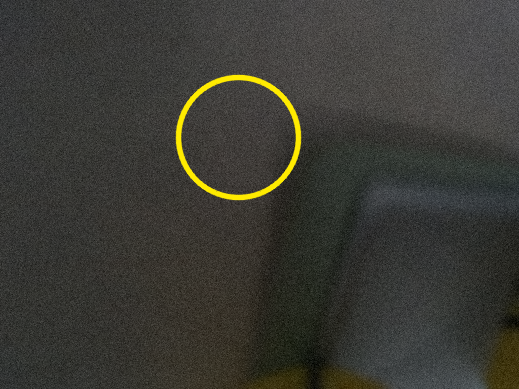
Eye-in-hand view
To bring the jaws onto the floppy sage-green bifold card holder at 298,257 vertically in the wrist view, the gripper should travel 0.035 metres up.
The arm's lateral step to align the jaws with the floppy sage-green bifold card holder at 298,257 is 0.003 metres to the left.
